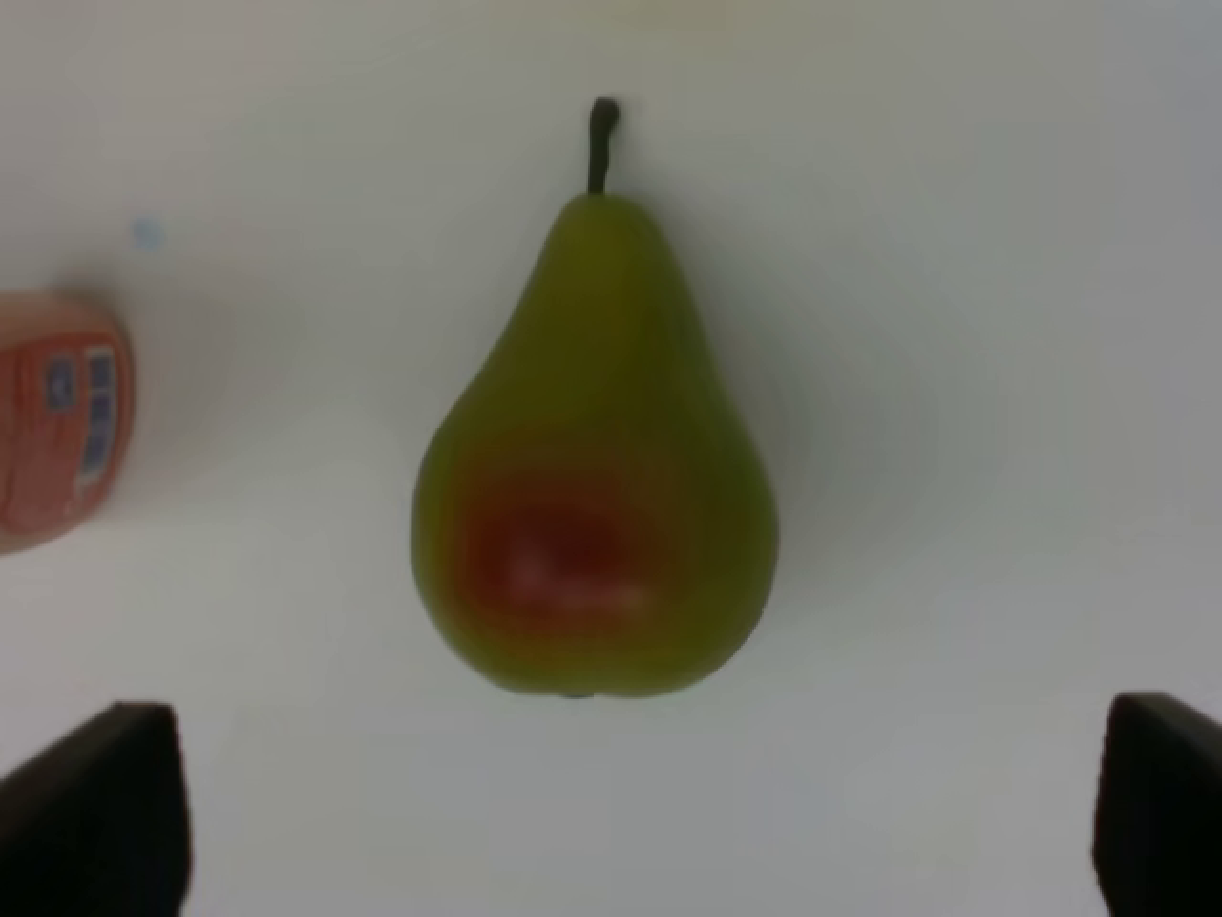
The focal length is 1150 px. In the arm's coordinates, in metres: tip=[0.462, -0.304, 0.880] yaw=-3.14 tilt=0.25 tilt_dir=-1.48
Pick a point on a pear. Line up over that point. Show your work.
Pear: at (592, 480)
Spot straight below the gripper: (646, 577)
Offset right in the image ≈ -0.009 m
Offset up in the image ≈ 0.017 m
Image right, in the arm's axes = (cos(yaw), sin(yaw)) = (cos(-3.14), sin(-3.14)) = (-1.000, -0.002)
Image up, in the arm's axes = (-sin(yaw), cos(yaw)) = (0.002, -1.000)
Move = offset right · image right + offset up · image up = -0.009 · (-1.000, -0.002) + 0.017 · (0.002, -1.000) = (0.009, -0.017) m
Target = tip + move = (0.462, -0.304) + (0.009, -0.017) = (0.471, -0.321) m
Distance to move = √(0.009² + (-0.017)²) = 0.019 m
Lined up before the move (within 0.02 m)? 0.019 < 0.02, so yes
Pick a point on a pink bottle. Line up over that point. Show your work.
Pink bottle: at (60, 421)
Spot straight below the gripper: (646, 577)
Offset right in the image ≈ -0.120 m
Offset up in the image ≈ 0.023 m
Image right, in the arm's axes = (cos(yaw), sin(yaw)) = (cos(-3.14), sin(-3.14)) = (-1.000, -0.002)
Image up, in the arm's axes = (-sin(yaw), cos(yaw)) = (0.002, -1.000)
Move = offset right · image right + offset up · image up = -0.120 · (-1.000, -0.002) + 0.023 · (0.002, -1.000) = (0.120, -0.023) m
Target = tip + move = (0.462, -0.304) + (0.120, -0.023) = (0.582, -0.327) m
Distance to move = √(0.120² + (-0.023)²) = 0.122 m
Lined up before the move (within 0.02 m)? 0.122 ≥ 0.02, so no
